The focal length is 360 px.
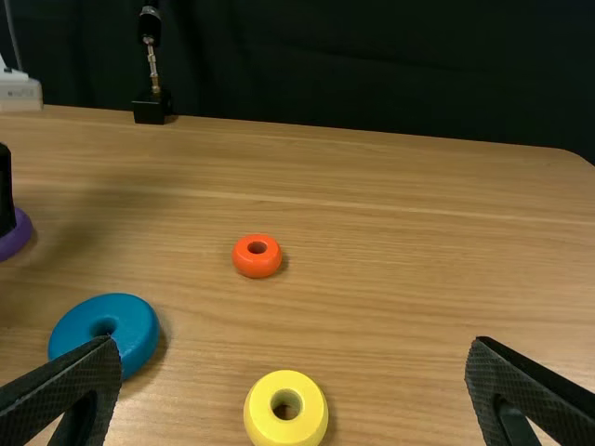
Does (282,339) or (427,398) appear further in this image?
(282,339)

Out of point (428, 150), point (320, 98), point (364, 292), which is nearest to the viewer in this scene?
point (364, 292)

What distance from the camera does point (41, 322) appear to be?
0.859 feet

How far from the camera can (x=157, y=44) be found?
0.552m

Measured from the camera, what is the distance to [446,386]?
0.806ft

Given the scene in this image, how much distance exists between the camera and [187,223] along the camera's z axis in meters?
0.370

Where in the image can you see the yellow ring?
[265, 426]

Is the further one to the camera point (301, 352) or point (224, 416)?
point (301, 352)

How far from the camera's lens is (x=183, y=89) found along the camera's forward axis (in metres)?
0.702

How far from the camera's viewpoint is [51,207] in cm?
37.5

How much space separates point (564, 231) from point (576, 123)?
0.381 metres

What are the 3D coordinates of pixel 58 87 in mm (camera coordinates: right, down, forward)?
(-463, -272, 707)

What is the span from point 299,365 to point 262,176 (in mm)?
269

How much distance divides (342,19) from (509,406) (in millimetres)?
660

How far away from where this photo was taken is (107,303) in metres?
0.255

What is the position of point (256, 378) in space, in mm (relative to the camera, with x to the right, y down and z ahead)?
(-24, 103, 240)

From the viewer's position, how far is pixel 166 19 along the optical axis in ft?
2.088
